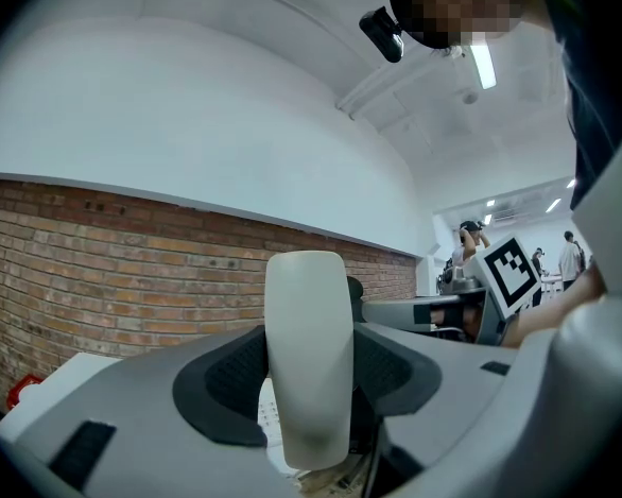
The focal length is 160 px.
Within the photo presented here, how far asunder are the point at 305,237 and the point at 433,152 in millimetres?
2865

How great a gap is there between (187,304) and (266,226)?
538mm

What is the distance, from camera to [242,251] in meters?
0.744

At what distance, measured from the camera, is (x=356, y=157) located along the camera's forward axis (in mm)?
1280

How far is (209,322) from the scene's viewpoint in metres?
0.598

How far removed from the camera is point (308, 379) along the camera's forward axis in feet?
0.240

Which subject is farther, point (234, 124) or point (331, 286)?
point (234, 124)

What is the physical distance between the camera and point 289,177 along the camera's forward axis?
0.806 m

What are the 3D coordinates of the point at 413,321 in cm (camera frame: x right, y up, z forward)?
(9.7, -6.8, 13.0)

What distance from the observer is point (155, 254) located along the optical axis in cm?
49.9

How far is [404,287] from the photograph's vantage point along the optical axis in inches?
73.58

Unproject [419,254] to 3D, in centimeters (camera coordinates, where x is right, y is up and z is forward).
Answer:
(153.5, -7.7, 202.7)

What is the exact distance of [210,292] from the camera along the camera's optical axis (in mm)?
625

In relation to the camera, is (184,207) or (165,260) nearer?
(165,260)

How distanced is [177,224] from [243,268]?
36.2 cm

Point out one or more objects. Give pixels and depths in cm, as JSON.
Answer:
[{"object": "handset", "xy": [306, 338], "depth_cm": 7.7}]

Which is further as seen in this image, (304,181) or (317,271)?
(304,181)

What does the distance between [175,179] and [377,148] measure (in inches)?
78.06
